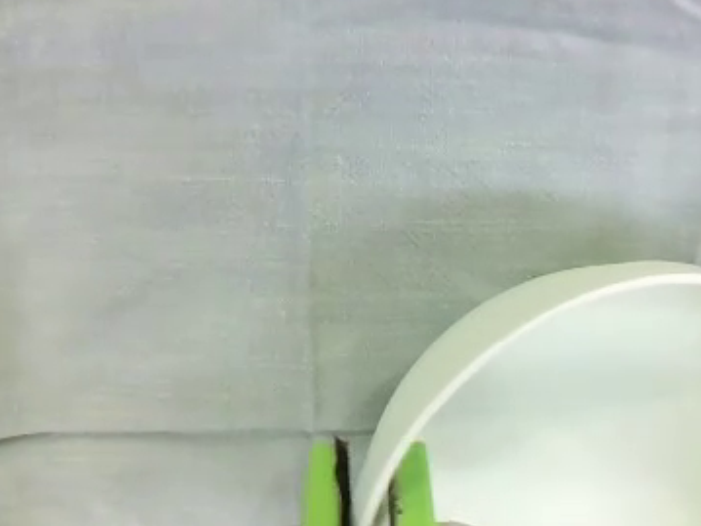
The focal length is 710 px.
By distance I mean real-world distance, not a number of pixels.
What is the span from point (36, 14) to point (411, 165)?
0.09 meters

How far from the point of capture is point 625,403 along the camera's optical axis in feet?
0.56

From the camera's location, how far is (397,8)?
0.14 meters

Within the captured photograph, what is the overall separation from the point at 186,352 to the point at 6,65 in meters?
0.08

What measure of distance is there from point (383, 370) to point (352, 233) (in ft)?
0.12

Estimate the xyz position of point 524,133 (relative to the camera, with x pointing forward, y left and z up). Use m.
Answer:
(0.161, -0.040, 0.031)

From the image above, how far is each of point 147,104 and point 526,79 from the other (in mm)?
85

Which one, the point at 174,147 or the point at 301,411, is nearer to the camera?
the point at 174,147

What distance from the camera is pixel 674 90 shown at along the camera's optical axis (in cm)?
16.0

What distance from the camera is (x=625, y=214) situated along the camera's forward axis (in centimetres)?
17.2

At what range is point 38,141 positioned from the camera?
14.9cm

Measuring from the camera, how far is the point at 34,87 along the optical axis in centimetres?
14.5

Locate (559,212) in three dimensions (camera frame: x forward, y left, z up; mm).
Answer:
(170, -51, 13)

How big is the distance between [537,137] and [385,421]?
0.07 metres

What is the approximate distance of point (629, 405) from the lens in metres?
0.17

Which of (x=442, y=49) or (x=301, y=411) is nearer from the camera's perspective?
(x=442, y=49)

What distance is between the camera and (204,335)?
0.17 metres

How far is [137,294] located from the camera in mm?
162

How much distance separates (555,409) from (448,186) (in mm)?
62

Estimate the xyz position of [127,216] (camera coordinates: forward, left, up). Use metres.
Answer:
(0.157, 0.051, 0.011)
